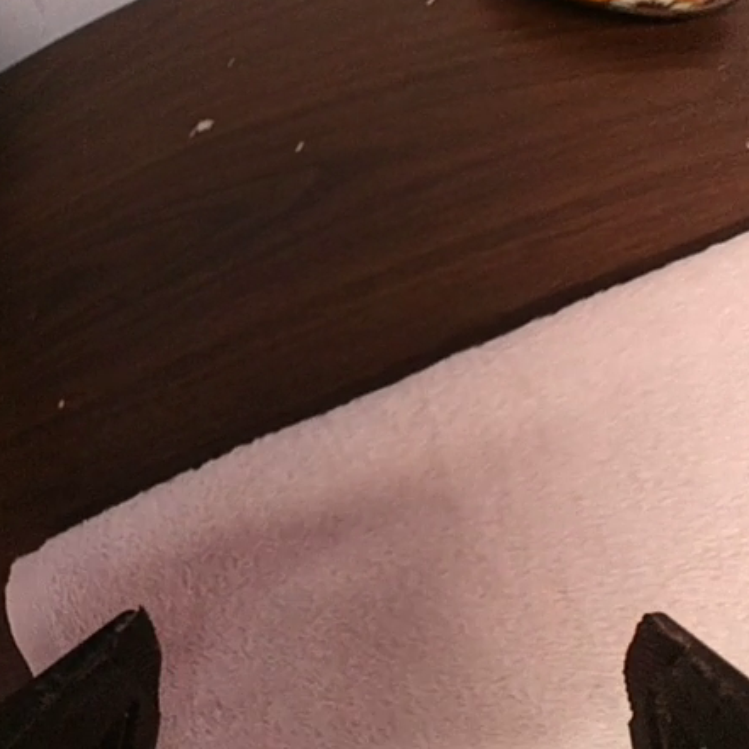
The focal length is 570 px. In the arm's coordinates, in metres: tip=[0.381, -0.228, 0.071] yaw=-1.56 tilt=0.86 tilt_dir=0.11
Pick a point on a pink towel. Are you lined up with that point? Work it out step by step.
Pink towel: at (427, 566)
Where the gripper would land if lowered straight down: (418, 635)
Error right in the picture ≈ 0.003 m
Error up in the picture ≈ 0.020 m
Picture right, in the arm's axes = (cos(yaw), sin(yaw)) = (cos(-1.56), sin(-1.56)) = (0.011, -1.000)
Picture up, in the arm's axes = (-sin(yaw), cos(yaw)) = (1.000, 0.011)
Move = error right × picture right + error up × picture up = 0.003 × (0.011, -1.000) + 0.020 × (1.000, 0.011) = (0.020, -0.003) m
Target = tip + move = (0.381, -0.228) + (0.020, -0.003) = (0.401, -0.231) m
Length of the move = √(0.020² + (-0.003)²) = 0.02022 m
Lined up (within 0.02 m)? 0.02022 ≥ 0.02, so no
